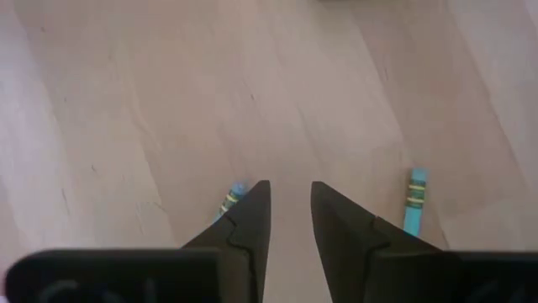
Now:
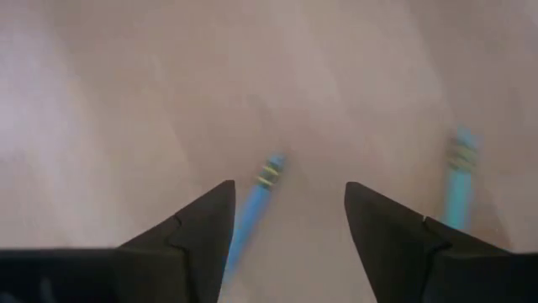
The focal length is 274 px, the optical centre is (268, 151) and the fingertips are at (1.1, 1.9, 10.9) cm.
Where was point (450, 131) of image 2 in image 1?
[406, 170]
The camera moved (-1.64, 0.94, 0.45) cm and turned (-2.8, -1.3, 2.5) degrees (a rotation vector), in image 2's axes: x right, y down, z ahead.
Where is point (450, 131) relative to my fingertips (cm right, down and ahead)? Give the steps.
Same point in image 1: (406, 170)
Lens distortion: small
With the camera's turn undone = (406, 170) rotated by (2.8, 1.3, -2.5) degrees = (414, 150)
Disparity in x = 414 − 450 = -36 px
Pixels from centre = 414 − 268 = 146 px
Depth = (focal length × move right − pixels from centre × move ahead) / disparity = (274 × (-1.64) − 146 × 0.45) / (-36) = (-449.36 − 65.7) / (-36) = -515.06 / (-36) = 14.3 cm
Right of the camera ≈ 9.7 cm
Down from the camera ≈ -1.0 cm
Offset = (right, down, depth) − fingertips = (9.7, -1.0, 14.3) − (1.1, 1.9, 10.9) = (8.6, -2.9, 3.4) cm
Would the fingertips close on that exact spot? no
